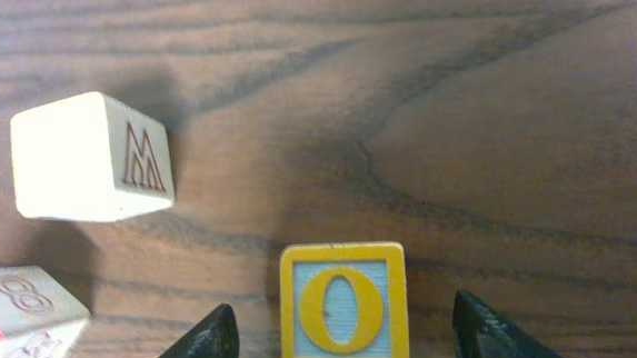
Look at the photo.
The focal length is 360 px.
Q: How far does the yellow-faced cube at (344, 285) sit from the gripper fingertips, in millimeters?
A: 19 millimeters
